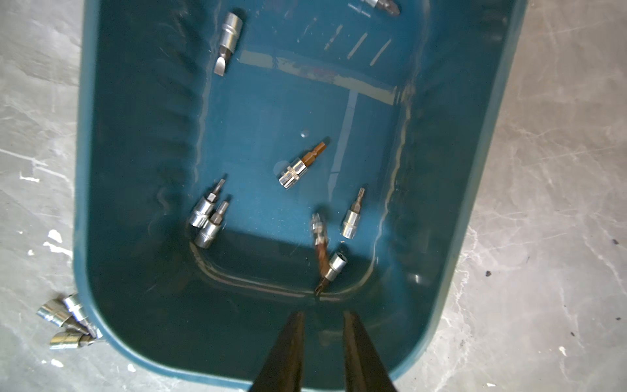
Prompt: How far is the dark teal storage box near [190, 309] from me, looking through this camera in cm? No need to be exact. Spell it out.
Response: Thirteen centimetres.

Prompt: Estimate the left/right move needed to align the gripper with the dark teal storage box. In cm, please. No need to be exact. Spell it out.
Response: Left: eight centimetres.

